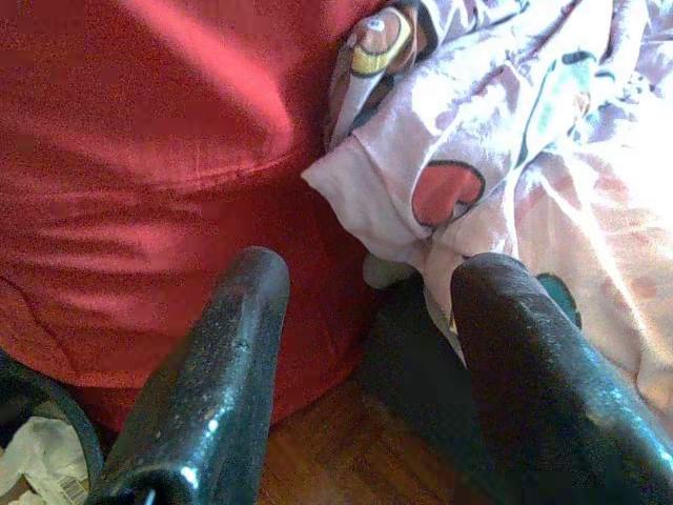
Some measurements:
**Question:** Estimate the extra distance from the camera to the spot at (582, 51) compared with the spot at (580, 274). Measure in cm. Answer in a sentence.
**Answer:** Along the optical axis, the spot at (582, 51) is offset behind the spot at (580, 274) by 7.1 cm.

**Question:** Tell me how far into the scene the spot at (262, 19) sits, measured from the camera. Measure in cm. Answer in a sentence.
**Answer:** The estimated depth of the spot at (262, 19) from the camera is 22.8 cm.

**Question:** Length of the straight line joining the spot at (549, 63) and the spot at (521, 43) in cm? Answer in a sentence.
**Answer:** The vector from the spot at (549, 63) to the spot at (521, 43) has a length of 2.8 cm.

